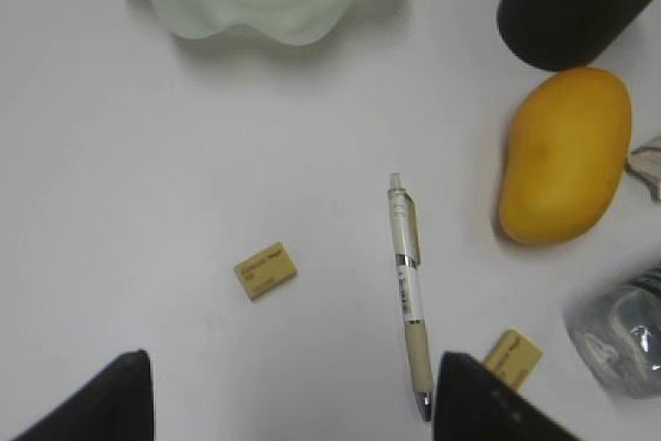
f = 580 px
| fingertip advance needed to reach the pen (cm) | 20 |
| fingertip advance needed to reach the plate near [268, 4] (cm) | 32 |
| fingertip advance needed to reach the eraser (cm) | 21 |
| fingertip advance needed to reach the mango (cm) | 21 |
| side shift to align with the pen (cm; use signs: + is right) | 7 |
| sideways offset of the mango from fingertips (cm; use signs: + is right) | 15 |
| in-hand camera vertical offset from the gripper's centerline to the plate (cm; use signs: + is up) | 8 |
